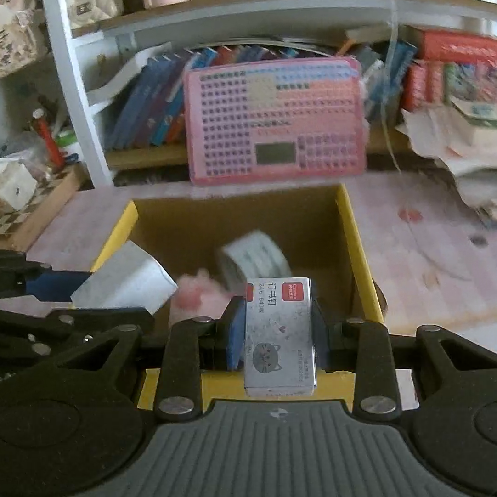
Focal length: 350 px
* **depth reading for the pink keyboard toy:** 58.5 cm
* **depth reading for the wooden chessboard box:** 48.2 cm
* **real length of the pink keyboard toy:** 31.9 cm
